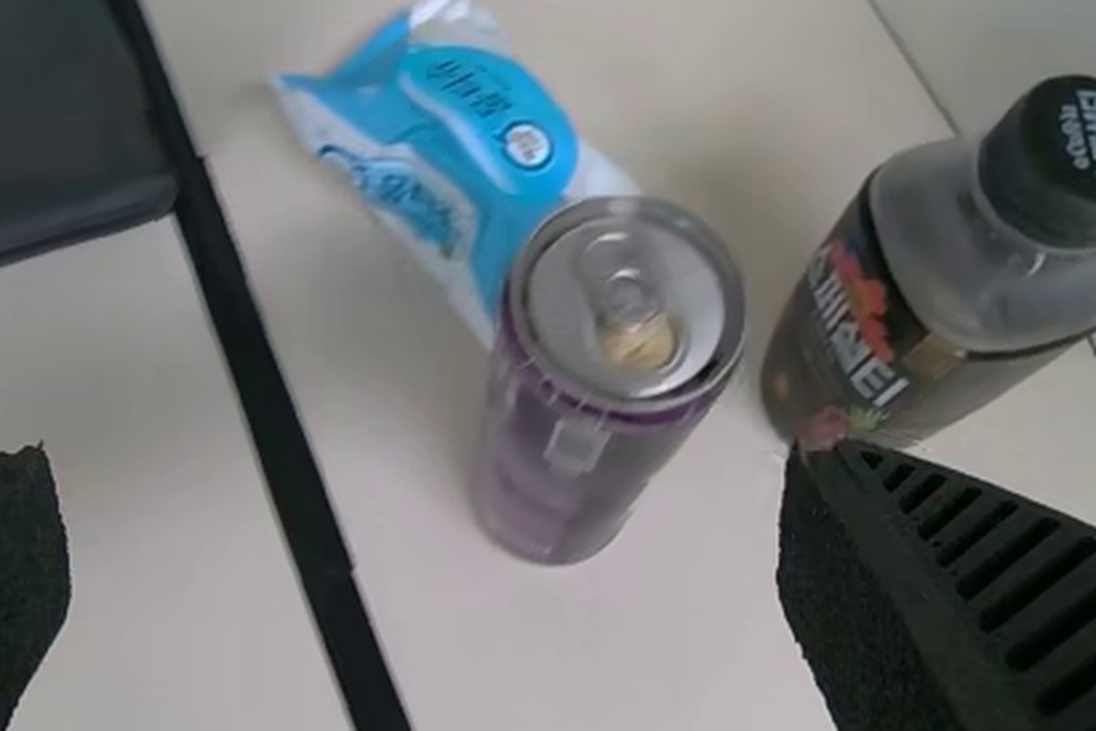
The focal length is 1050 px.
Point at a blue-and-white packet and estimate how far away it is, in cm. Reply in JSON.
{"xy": [457, 140], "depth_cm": 34.9}
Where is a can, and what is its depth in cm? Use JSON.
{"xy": [606, 382], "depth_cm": 23.2}
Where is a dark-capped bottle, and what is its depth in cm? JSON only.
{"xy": [948, 278], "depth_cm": 27.3}
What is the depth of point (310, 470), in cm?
37.2
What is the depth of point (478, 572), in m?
0.363
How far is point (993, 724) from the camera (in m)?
0.072
